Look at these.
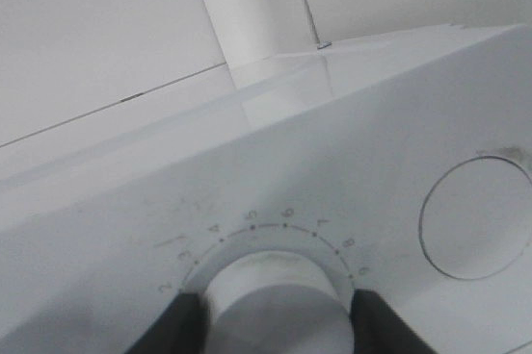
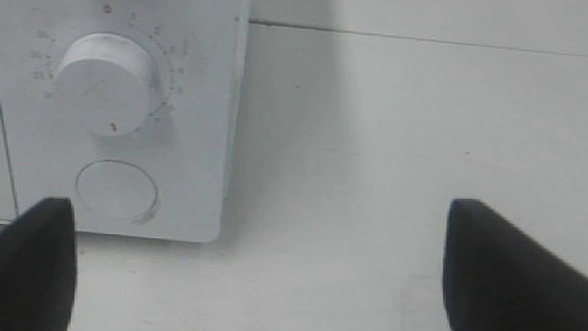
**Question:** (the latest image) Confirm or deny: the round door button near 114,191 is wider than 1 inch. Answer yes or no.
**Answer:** yes

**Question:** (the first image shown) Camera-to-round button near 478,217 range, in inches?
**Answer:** From the lens, the round button near 478,217 is about 5.2 inches away.

